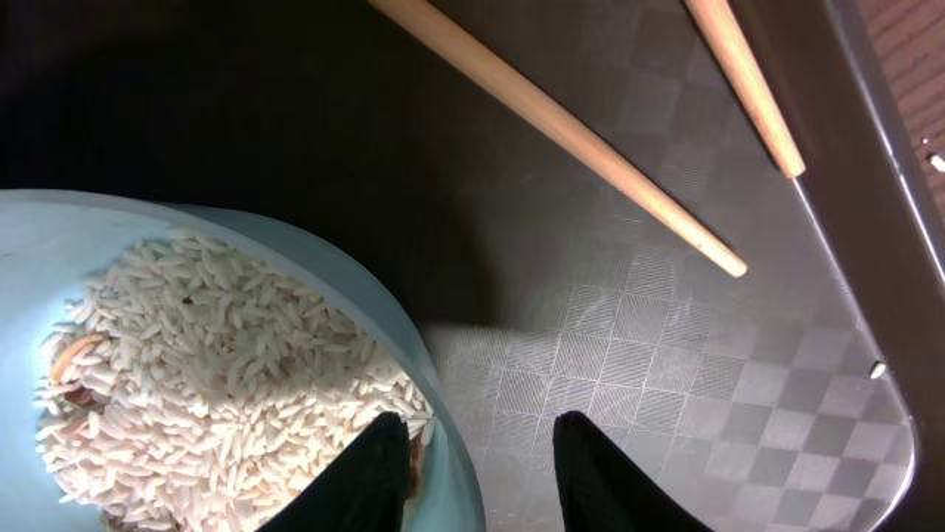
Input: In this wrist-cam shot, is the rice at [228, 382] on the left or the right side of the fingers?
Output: Left.
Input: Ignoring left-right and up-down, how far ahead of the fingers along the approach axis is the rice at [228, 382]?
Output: Approx. 1.4 cm.
